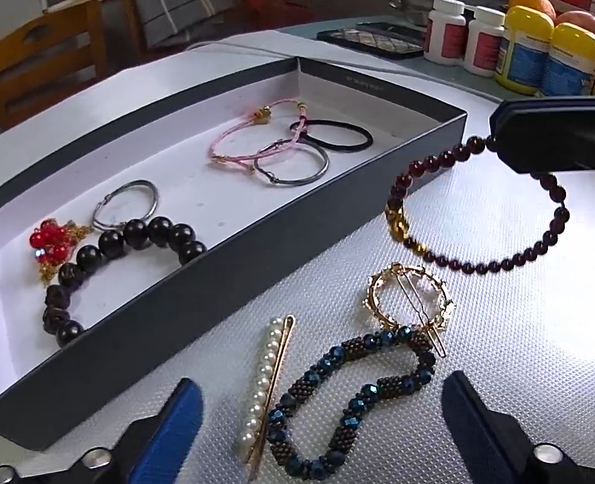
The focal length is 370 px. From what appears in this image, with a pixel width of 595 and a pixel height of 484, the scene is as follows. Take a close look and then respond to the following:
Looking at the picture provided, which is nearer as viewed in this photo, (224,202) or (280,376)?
(280,376)

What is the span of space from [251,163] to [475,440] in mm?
207

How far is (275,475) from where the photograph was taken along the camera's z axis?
107mm

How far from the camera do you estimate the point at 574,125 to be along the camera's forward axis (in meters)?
0.07

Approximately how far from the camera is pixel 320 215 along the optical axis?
0.16 m

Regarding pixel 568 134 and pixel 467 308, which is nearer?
pixel 568 134

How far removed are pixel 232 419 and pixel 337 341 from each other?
0.05 metres

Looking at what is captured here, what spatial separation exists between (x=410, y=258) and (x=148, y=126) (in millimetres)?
203

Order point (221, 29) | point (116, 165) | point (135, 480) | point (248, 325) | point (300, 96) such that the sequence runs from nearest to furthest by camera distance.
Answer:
point (135, 480)
point (248, 325)
point (116, 165)
point (300, 96)
point (221, 29)

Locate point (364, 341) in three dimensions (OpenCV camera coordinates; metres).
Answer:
(0.026, 0.038, 0.138)

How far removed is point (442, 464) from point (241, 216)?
0.15 m

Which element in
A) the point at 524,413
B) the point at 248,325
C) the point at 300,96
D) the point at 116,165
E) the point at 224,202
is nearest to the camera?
the point at 524,413

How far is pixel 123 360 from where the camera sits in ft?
0.40

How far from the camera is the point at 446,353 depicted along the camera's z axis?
0.14 meters

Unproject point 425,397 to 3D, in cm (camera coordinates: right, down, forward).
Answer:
(4.8, 5.8, 12.5)

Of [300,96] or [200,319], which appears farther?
[300,96]

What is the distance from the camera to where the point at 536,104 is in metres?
0.08

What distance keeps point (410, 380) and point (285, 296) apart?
0.07m

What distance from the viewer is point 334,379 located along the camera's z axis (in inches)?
5.23

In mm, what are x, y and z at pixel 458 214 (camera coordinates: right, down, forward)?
(93, -17, 201)

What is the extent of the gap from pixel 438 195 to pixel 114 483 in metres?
0.21

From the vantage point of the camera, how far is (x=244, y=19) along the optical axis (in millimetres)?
1030

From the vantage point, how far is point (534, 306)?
0.495 ft
